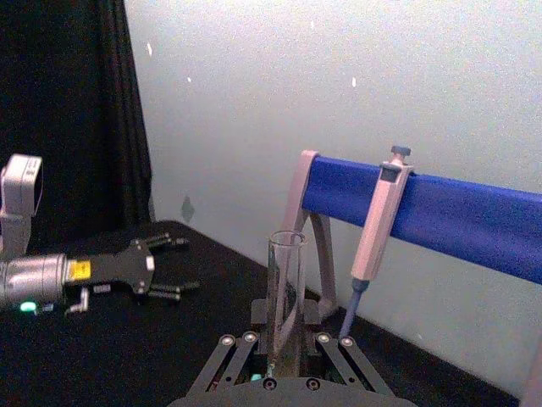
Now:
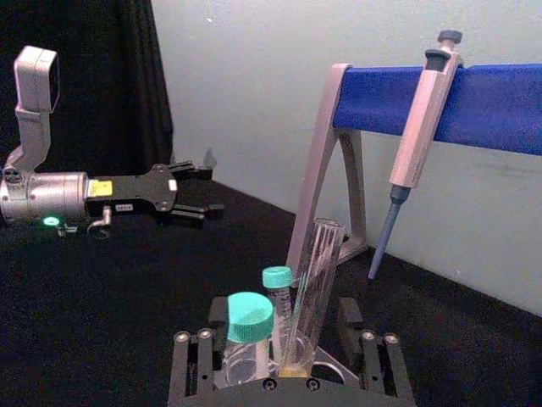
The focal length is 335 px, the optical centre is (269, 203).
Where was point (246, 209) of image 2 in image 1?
[223, 264]
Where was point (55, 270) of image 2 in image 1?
[28, 341]
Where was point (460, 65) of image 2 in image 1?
[411, 173]
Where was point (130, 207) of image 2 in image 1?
[108, 287]
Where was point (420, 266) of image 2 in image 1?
[386, 330]
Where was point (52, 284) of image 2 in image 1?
[24, 359]
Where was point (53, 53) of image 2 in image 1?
[38, 161]
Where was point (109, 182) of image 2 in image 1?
[88, 263]
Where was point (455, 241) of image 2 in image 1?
[417, 309]
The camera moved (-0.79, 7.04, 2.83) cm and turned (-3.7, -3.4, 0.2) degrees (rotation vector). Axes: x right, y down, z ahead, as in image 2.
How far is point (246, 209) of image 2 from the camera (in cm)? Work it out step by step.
Match in image 1: (223, 264)
Lens distortion: small
Corrected for the turn = (223, 264) rotated by (3.7, 3.4, -0.2) degrees = (244, 242)
Disparity in y = 242 - 209 = 33 px
Pixels from centre = 242 - 203 = 39 px
Depth = (focal length · move down - pixels from centre · move ahead) / disparity = (335 · 7.04 - 39 · 2.83) / 33 = (2358.4 - 110.37) / 33 = 2248.03 / 33 = 68.1 cm
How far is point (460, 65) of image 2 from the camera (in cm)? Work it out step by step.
Match in image 1: (411, 173)
Lens distortion: small
Corrected for the turn = (411, 173) rotated by (3.7, 3.4, -0.2) degrees = (436, 149)
Disparity in y = 149 - 65 = 84 px
Pixels from centre = 149 - 203 = -54 px
Depth = (focal length · move down - pixels from centre · move ahead) / disparity = (335 · 7.04 - (-54) · 2.83) / 84 = (2358.4 - (-152.82)) / 84 = 2511.22 / 84 = 29.9 cm
